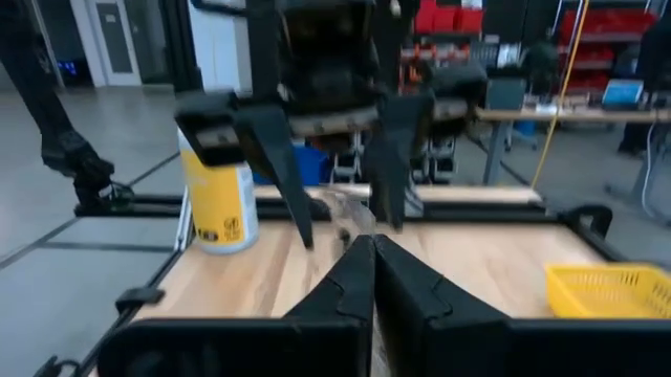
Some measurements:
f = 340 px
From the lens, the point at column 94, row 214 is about 69.7 cm away.
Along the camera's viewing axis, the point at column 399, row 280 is 7.3 cm out.
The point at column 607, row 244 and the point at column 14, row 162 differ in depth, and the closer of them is the point at column 607, row 244.
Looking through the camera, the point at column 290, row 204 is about 17.6 cm away.
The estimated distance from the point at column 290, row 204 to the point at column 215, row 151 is 7.6 cm.
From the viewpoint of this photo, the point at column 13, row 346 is 138.1 cm away.
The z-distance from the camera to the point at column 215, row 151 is 21.8 cm.
